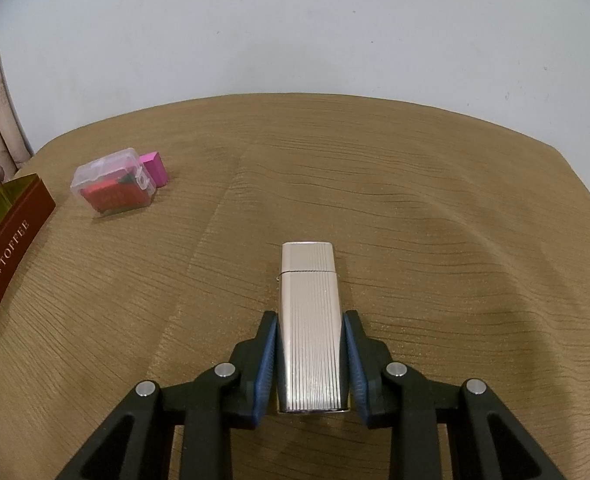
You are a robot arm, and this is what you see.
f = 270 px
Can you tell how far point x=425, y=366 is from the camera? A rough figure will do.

Around 11 cm

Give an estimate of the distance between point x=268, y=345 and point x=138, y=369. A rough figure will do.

Around 9 cm

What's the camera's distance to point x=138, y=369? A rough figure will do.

Around 11 cm

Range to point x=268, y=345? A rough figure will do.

Around 9 cm

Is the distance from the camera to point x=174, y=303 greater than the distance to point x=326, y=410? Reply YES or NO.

YES

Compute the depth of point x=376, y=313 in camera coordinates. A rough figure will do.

Around 13 cm

